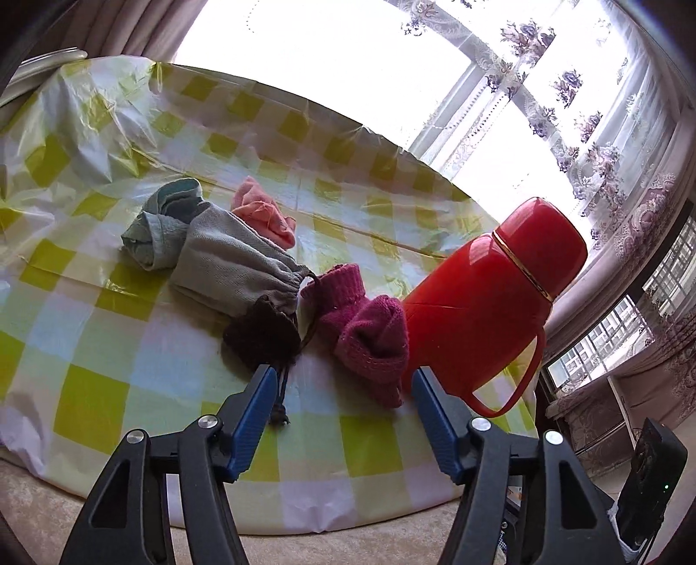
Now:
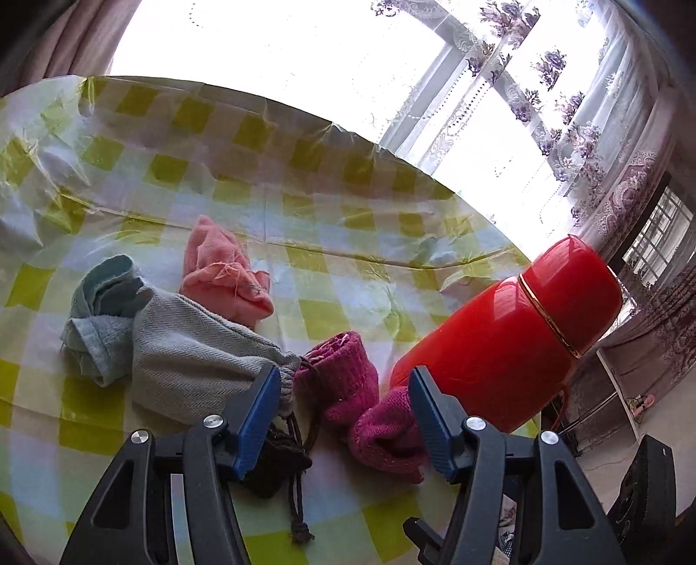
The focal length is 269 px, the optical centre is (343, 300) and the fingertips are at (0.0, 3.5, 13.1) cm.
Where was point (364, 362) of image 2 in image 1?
[359, 285]
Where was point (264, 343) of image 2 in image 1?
[283, 253]
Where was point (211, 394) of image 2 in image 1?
[236, 273]
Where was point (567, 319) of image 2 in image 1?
[537, 265]
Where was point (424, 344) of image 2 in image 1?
[415, 290]
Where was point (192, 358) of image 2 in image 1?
[229, 246]
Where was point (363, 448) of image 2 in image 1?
[346, 343]
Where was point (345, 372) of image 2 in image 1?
[341, 286]
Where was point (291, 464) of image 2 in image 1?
[283, 344]
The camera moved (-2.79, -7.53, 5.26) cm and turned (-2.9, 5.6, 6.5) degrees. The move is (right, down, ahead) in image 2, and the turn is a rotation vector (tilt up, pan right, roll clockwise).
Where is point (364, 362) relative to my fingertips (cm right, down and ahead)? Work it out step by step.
Match in image 1: (359, 285)
Lens distortion: small
Without the rotation = (359, 285) rotated by (2.9, -5.6, -6.5) degrees = (330, 271)
Disparity in y = 271 - 362 = -91 px
Pixels from centre = 271 - 300 = -29 px
Depth = (focal length * move down - pixels from centre * move ahead) / disparity = (269 * (-7.53) - (-29) * 5.26) / (-91) = (-2025.57 - (-152.54)) / (-91) = -1873.03 / (-91) = 20.6 cm
Right of the camera ≈ 1.7 cm
Down from the camera ≈ 4.9 cm
Offset = (right, down, depth) - fingertips = (1.7, 4.9, 20.6) - (0.0, 3.5, 13.1) = (1.7, 1.4, 7.5) cm
If I closed now, would that point be between the fingertips? no
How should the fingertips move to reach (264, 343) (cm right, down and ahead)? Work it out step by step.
Match in image 1: (283, 253)
Lens distortion: small
Without the rotation = (283, 253) rotated by (2.9, -5.6, -6.5) degrees = (248, 246)
Disparity in y = 246 - 343 = -97 px
Pixels from centre = 246 - 300 = -54 px
Depth = (focal length * move down - pixels from centre * move ahead) / disparity = (269 * (-7.53) - (-54) * 5.26) / (-97) = (-2025.57 - (-284.04)) / (-97) = -1741.53 / (-97) = 18.0 cm
Right of the camera ≈ -5.5 cm
Down from the camera ≈ 3.0 cm
Offset = (right, down, depth) - fingertips = (-5.5, 3.0, 18.0) - (0.0, 3.5, 13.1) = (-5.5, -0.5, 4.9) cm
If I closed now, would that point be between the fingertips? no
